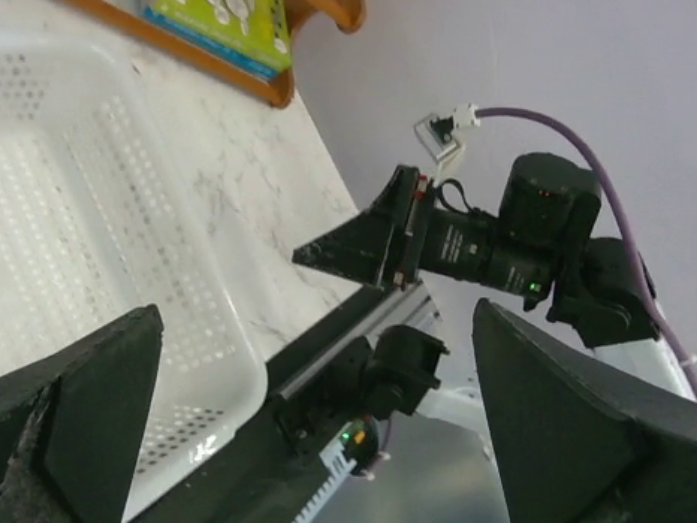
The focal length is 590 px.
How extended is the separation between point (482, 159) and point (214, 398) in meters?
0.529

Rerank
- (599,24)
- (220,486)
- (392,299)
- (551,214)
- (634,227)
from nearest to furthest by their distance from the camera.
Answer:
(551,214), (220,486), (599,24), (634,227), (392,299)

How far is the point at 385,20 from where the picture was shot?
2.750 ft

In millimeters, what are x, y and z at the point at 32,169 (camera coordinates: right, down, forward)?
(-284, -83, 509)

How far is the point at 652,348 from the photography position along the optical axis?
1.555 ft

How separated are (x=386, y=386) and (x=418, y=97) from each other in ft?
1.465

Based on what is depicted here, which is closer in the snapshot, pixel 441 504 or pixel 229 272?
pixel 229 272

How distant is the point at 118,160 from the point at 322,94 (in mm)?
482

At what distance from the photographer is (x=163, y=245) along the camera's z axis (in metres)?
0.514

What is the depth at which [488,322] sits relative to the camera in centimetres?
13.7

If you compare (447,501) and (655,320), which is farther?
(447,501)

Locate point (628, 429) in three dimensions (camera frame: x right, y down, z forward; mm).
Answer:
(35, 21, 76)

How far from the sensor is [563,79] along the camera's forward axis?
754mm

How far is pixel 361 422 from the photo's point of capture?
0.748 m

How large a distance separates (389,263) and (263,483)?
0.282 meters

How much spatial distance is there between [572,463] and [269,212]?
0.668 m

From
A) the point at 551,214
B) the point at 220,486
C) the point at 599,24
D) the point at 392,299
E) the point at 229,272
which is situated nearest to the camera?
the point at 551,214

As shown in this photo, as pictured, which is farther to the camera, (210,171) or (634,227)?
(634,227)

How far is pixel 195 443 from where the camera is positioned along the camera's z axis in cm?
44.2

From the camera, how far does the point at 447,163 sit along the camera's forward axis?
0.509m

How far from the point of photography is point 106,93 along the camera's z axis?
1.616 feet

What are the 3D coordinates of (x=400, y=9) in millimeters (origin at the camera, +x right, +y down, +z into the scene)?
(73, -358, 822)

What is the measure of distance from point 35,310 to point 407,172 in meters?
0.327
